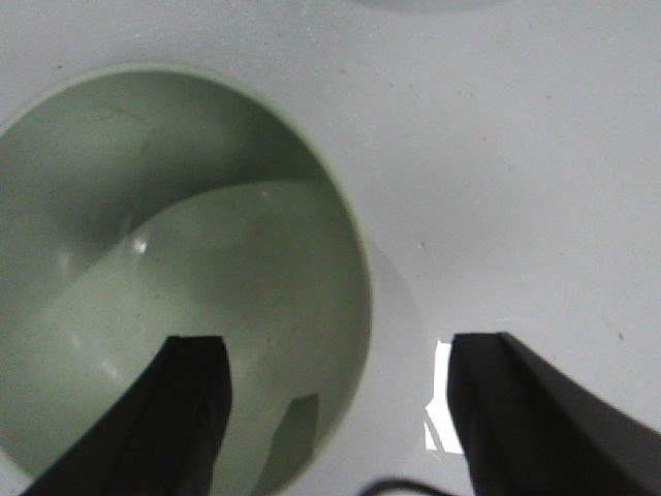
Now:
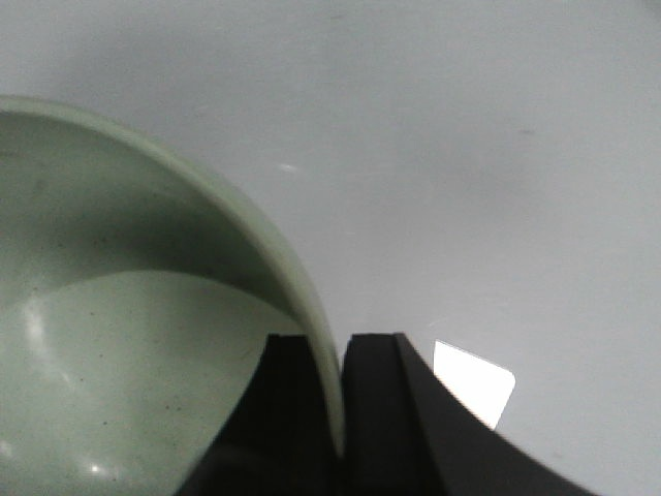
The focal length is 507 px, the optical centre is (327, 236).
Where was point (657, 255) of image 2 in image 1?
[360, 206]
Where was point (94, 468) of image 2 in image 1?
out of view
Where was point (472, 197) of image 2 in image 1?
[190, 202]
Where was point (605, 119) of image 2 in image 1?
[278, 101]
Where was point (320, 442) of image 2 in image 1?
on the gripper
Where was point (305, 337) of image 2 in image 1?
on the gripper
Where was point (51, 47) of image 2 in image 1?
out of view
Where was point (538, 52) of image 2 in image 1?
[204, 60]
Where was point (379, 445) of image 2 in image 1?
on the gripper
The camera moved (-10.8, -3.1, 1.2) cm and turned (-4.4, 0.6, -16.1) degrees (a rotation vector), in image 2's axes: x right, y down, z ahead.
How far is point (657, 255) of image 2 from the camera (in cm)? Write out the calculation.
Same point in image 1: (360, 206)
Lens distortion: small
Without the rotation = (360, 206) rotated by (4.4, -0.6, 16.1) degrees = (367, 177)
Parallax in x = 367 - 657 = -290 px
Pixels from centre = 367 - 327 = 40 px
Depth = (focal length × move right - pixels from centre × move ahead) / parallax = (507 × (-10.8) - 40 × 1.2) / (-290) = (-5475.6 - 48) / (-290) = -5523.6 / (-290) = 19.0 cm
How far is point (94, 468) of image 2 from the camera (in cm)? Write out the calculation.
Same point in image 1: out of view, so can't triangulate
Depth by eye ≈ 15.1 cm
